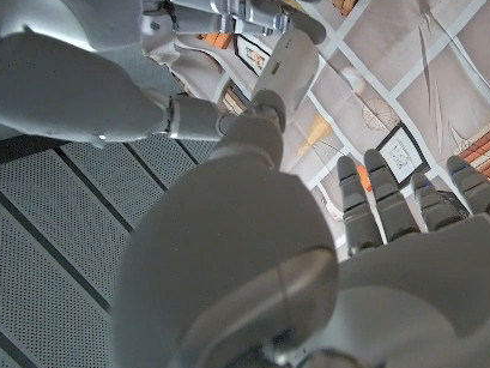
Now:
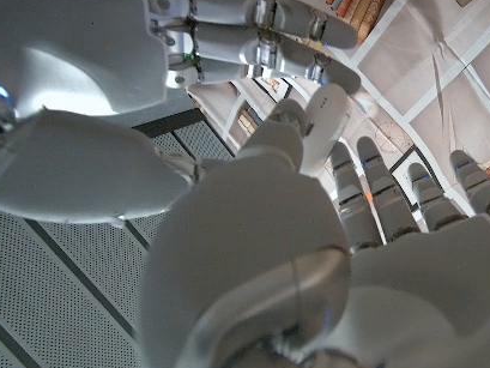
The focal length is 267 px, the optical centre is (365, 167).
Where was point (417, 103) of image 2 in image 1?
[404, 78]
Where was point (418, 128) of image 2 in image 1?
[405, 104]
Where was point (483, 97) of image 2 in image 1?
[469, 71]
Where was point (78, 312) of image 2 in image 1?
[60, 297]
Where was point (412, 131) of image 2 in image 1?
[399, 107]
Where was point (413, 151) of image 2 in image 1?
[400, 128]
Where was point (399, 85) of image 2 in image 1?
[385, 59]
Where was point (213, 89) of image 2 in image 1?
[197, 66]
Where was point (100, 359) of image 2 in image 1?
[84, 343]
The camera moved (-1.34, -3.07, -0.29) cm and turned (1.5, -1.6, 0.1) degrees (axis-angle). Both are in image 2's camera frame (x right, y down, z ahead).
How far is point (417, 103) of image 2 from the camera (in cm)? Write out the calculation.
In image 1: (404, 78)
Lens distortion: small, but non-square pixels can throw off triangulation
Depth by eye ≈ 53.1 cm
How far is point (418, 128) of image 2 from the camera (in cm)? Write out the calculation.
In image 1: (405, 104)
Lens distortion: small, but non-square pixels can throw off triangulation
Depth by eye ≈ 55.0 cm
